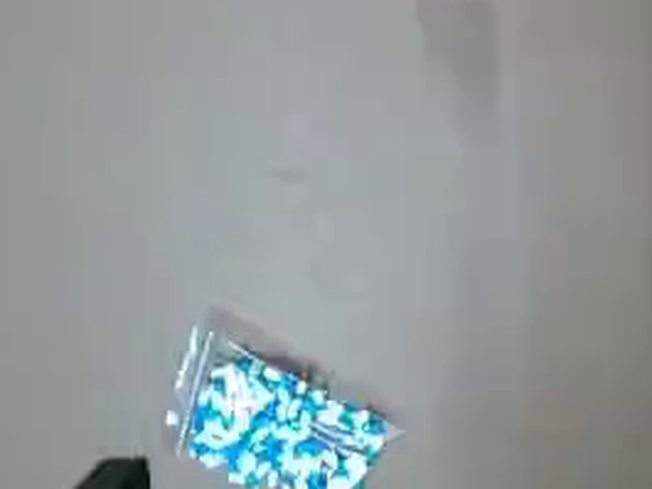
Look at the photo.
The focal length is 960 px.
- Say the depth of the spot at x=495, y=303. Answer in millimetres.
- It's roughly 613 millimetres from the lens.
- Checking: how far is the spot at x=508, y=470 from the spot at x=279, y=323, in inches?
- I'd say 7.1 inches.
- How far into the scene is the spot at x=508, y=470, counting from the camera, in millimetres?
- Roughly 640 millimetres from the viewpoint.
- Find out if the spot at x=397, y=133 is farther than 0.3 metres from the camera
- yes
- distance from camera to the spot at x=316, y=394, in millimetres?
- I'd estimate 650 millimetres.
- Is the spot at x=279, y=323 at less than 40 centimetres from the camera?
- no
